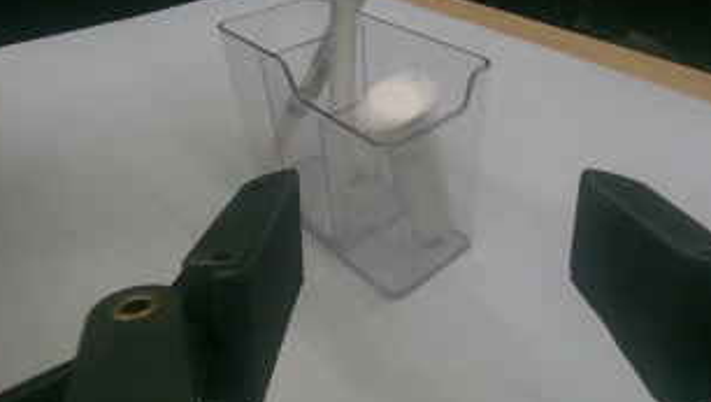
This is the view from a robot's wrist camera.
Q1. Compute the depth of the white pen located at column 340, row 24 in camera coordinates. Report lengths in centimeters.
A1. ~23.9 cm

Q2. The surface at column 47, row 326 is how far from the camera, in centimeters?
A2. ~24.0 cm

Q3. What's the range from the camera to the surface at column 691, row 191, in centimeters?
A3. ~28.6 cm

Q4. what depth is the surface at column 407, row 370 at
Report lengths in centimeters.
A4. ~21.1 cm

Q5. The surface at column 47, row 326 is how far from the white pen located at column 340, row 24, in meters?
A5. ~0.194 m

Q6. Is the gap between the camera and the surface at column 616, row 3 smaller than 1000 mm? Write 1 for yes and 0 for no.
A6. 0

